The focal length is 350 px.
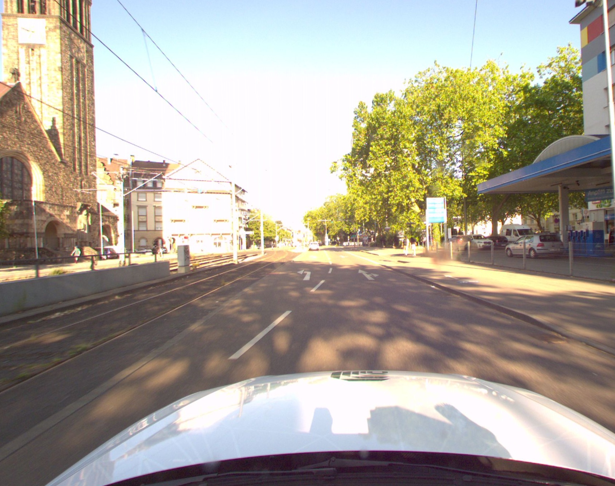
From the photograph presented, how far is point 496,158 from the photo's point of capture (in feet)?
119

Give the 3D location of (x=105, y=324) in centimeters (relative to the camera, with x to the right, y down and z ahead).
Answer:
(-364, 148, 710)

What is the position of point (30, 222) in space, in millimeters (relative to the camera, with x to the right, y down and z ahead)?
(-28804, -2160, 41678)

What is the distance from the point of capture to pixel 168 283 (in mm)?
13757

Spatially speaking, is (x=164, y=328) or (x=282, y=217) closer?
(x=164, y=328)

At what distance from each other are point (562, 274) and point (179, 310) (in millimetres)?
10902

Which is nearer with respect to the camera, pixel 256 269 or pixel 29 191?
pixel 256 269

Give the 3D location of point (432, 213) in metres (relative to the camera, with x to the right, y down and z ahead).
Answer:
(9.56, -2.22, 25.37)

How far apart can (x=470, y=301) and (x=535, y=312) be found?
2.04 meters

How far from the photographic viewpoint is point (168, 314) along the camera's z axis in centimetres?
766

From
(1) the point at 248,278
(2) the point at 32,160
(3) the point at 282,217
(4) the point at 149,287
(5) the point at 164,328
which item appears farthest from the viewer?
(3) the point at 282,217

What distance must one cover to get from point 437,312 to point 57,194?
56.7 meters

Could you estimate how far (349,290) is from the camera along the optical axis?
10222 mm

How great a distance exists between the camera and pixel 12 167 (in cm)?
4504

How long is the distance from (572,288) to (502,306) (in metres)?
2.56

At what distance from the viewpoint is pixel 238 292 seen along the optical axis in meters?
10.1

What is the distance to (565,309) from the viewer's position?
5.98m

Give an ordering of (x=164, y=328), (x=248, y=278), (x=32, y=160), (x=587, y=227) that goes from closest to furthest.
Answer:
(x=164, y=328) → (x=248, y=278) → (x=587, y=227) → (x=32, y=160)

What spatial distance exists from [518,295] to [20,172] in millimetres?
55129

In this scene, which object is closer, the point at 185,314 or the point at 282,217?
the point at 185,314

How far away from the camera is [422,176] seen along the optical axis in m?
43.3

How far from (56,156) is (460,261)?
5394 centimetres

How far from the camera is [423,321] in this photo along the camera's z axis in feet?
20.4
